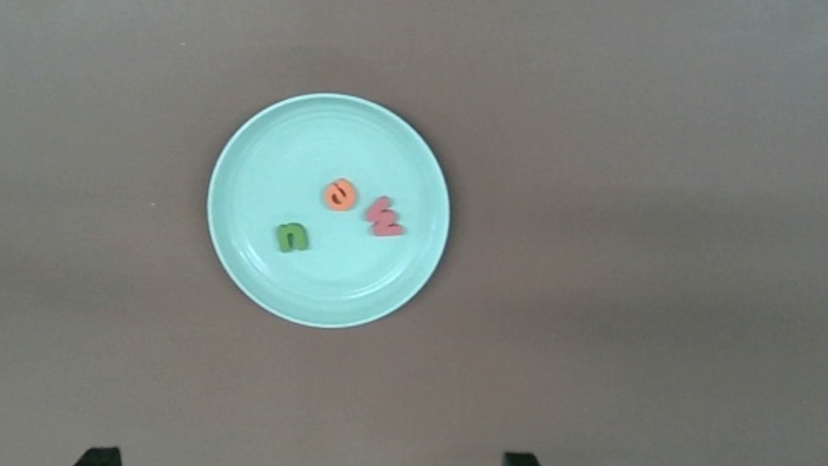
Estimate the distance between the camera and the blue plate.
=> ~56.3 centimeters
What's the actual width across the blue plate?
=> ~19.8 centimeters
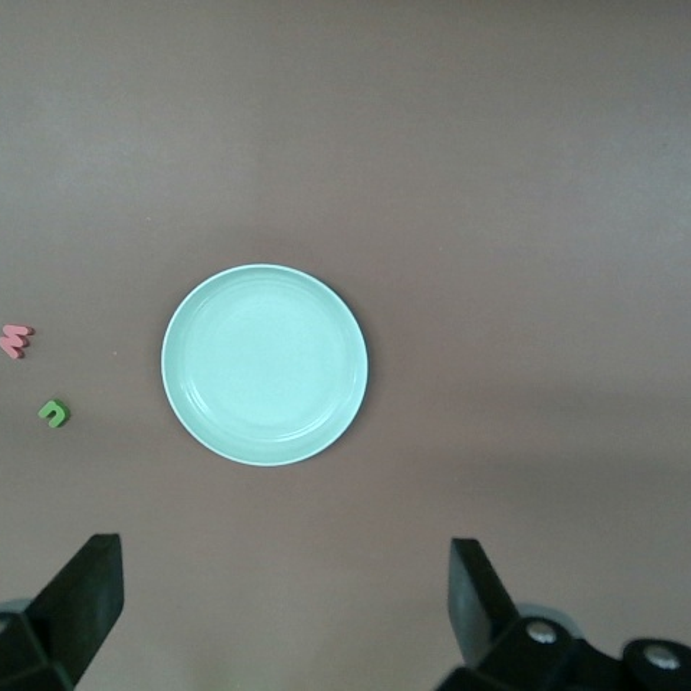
Estimate the distance between the camera and the blue plate.
=> ~55.3 centimeters
